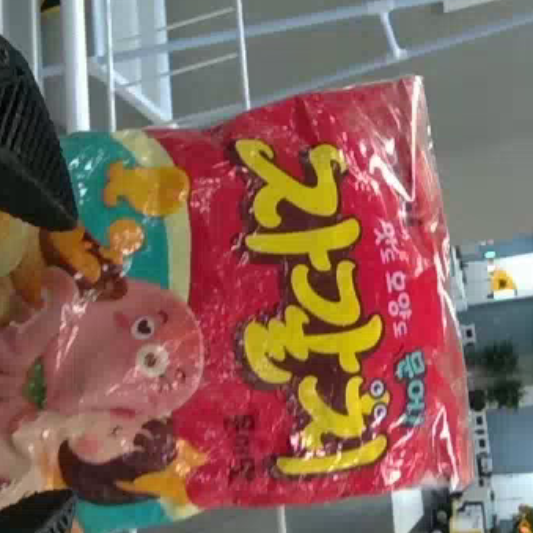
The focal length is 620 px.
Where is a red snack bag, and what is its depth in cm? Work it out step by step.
Position in the image: (236, 337)
Endpoints: (118, 134), (161, 520)
Size in pixels = sqrt((161 - 118)**2 + (520 - 134)**2) = 388 px
Actual size ~ 14.0 cm
Depth = focal length * actual size / size in pixels = 620 * 14.0 / 388 = 22.4 cm
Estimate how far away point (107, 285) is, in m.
0.203
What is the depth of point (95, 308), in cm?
20.2
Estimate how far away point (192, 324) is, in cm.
20.6
